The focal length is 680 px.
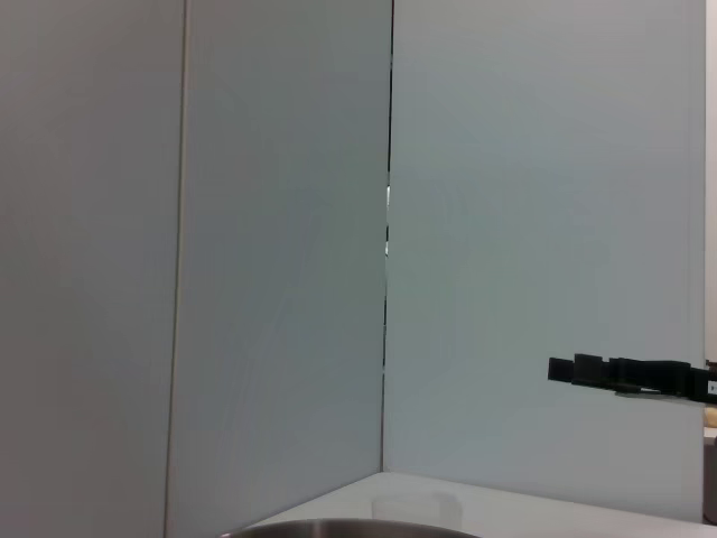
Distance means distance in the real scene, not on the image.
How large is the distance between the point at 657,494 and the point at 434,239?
411mm

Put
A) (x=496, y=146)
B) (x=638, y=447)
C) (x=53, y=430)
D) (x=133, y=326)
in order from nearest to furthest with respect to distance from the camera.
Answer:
(x=53, y=430), (x=133, y=326), (x=638, y=447), (x=496, y=146)

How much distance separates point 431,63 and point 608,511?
2.038 ft

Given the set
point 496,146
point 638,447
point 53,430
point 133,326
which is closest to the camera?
point 53,430

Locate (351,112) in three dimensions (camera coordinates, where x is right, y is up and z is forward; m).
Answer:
(0.000, 0.206, 0.884)

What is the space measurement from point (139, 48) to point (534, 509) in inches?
25.14

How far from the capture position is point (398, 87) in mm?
985

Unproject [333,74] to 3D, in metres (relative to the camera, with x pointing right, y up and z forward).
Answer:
(-0.022, 0.244, 0.847)

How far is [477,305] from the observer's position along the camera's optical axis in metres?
0.904

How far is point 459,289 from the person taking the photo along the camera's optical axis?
91.8cm

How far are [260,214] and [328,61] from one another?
0.239 meters

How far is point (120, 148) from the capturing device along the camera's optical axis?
1.838 ft

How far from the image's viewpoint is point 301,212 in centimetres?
78.5

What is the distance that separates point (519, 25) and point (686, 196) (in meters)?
0.311

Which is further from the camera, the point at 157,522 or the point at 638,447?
the point at 638,447

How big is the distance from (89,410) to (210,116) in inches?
11.43

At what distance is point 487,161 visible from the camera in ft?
2.991

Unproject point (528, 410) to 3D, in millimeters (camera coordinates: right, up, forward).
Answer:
(223, -175, 863)

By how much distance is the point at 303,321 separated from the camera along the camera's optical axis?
2.589 ft

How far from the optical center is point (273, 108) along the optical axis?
0.740 metres

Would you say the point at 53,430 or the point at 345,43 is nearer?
the point at 53,430

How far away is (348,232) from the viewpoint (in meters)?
0.878

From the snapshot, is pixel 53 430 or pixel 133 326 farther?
pixel 133 326
